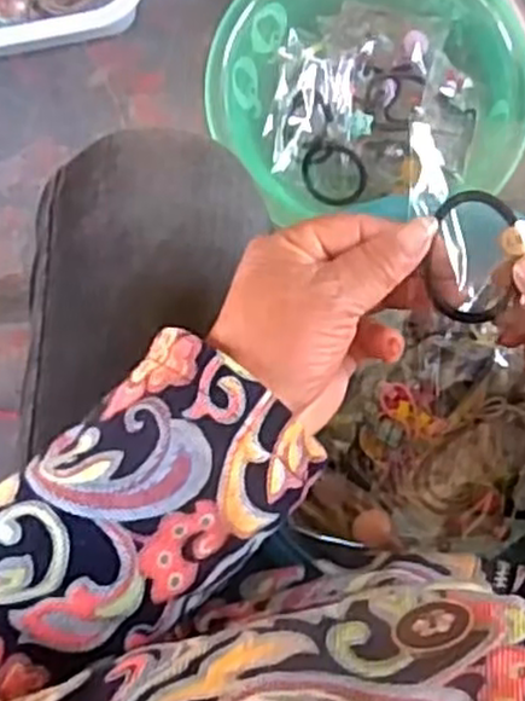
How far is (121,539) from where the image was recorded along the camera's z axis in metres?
0.319

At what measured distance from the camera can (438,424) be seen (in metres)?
0.446

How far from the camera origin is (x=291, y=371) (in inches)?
13.08

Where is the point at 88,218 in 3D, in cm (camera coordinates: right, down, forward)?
(-8.4, -6.6, 43.8)

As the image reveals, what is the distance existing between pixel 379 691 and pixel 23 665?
5.68 inches

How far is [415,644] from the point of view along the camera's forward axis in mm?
240

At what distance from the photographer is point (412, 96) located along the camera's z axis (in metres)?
0.659

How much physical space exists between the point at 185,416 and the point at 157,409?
1.2cm

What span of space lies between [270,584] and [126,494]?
9.4cm

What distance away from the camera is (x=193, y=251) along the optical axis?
43.3cm

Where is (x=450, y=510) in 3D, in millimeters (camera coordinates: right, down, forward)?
(101, 85, 442)

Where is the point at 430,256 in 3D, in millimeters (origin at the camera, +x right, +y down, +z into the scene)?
(73, -40, 360)

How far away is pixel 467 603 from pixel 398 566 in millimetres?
117

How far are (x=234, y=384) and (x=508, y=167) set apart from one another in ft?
1.272

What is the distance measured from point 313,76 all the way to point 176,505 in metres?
0.429

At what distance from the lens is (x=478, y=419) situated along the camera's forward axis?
0.440m

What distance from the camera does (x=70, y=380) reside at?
0.433 meters

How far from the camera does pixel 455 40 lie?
670 mm
